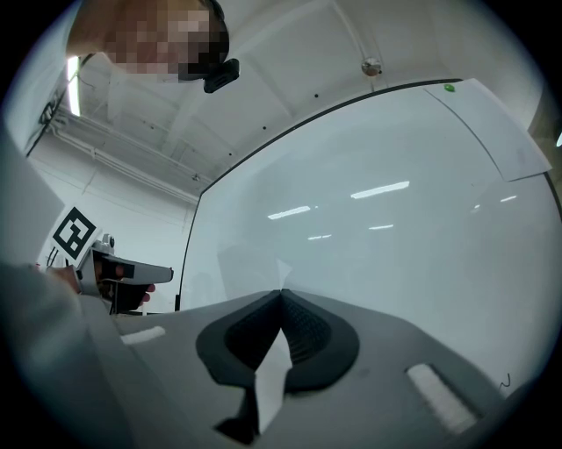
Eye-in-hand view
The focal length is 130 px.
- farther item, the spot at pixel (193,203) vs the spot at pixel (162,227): the spot at pixel (193,203)
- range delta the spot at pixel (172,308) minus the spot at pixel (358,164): 1.88 meters
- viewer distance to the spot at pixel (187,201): 2.79 meters
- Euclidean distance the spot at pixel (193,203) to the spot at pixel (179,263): 1.48 meters
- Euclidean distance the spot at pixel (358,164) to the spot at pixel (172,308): 3.67 meters
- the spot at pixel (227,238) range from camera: 0.37 meters
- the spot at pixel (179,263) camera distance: 2.51 meters
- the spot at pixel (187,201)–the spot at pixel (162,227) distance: 0.85 meters
